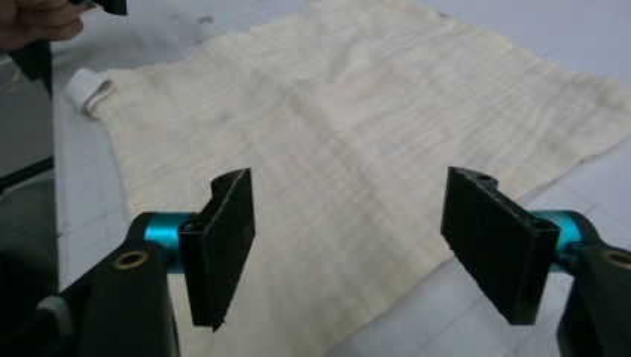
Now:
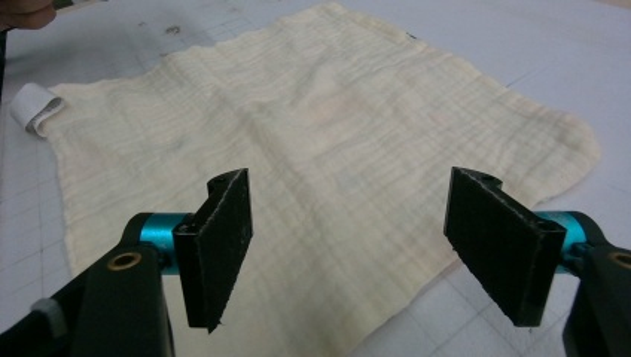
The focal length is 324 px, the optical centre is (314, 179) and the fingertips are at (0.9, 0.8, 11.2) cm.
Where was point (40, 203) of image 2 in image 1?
[99, 174]
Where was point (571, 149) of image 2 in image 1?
[612, 110]
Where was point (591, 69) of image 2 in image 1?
out of view
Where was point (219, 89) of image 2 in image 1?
[257, 69]
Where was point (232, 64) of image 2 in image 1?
[267, 47]
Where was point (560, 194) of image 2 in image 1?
[603, 152]
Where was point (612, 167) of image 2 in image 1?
out of view
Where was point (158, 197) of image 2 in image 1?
[208, 165]
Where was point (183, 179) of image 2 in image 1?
[231, 149]
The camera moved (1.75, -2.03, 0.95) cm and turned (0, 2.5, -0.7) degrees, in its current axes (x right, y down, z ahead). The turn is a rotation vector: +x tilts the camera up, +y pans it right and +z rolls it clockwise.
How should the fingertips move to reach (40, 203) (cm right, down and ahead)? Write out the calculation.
Same point in image 1: (99, 174)
Lens distortion: small
With the camera's turn undone = (99, 174) rotated by (0, -2.5, 0.7) degrees = (78, 171)
Parallax in x = 78 - 40 = 38 px
Pixels from centre = 78 - 314 = -236 px
Depth = (focal length * move right - pixels from centre * move ahead) / parallax = (324 * 1.75 - (-236) * 0.95) / 38 = (567 - (-224.2)) / 38 = 791.2 / 38 = 20.8 cm
Right of the camera ≈ -17.8 cm
Down from the camera ≈ 1.5 cm
From the fingertips = (right, down, depth) - fingertips = (-17.8, 1.5, 20.8) - (0.9, 0.8, 11.2) = (-18.7, 0.7, 9.6) cm
Would the fingertips close on that exact spot? no
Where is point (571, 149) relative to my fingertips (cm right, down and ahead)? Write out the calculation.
Same point in image 1: (612, 110)
Lens distortion: small
With the camera's turn undone = (612, 110) rotated by (0, -2.5, 0.7) degrees = (588, 116)
Parallax in y = 116 - 149 = -33 px
Pixels from centre = 116 - 179 = -63 px
Depth = (focal length * move down - pixels from centre * move ahead) / parallax = (324 * (-2.03) - (-63) * 0.95) / (-33) = (-657.72 - (-59.85)) / (-33) = -597.87 / (-33) = 18.1 cm
Right of the camera = (x - centre x) * depth / focal length = (571 - 314) * 18.1 / 324 = 14.4 cm
Down from the camera = (y - centre y) * depth / focal length = (149 - 179) * 18.1 / 324 = -1.7 cm
From the fingertips = (right, down, depth) - fingertips = (14.4, -1.7, 18.1) - (0.9, 0.8, 11.2) = (13.5, -2.5, 6.9) cm
Would the fingertips close on that exact spot? no
